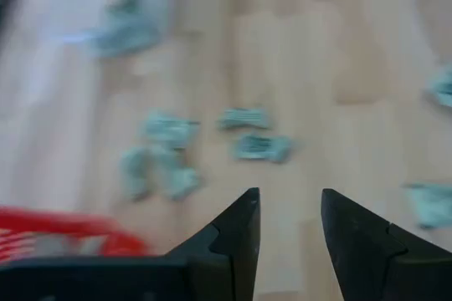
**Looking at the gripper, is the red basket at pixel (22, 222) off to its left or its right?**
Hmm, left.

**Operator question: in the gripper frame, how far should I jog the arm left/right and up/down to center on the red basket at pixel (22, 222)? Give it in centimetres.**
The gripper should go 22.9cm left and 8.5cm down.

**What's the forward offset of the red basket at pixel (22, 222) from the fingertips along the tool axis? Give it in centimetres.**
Something like 10.6cm.

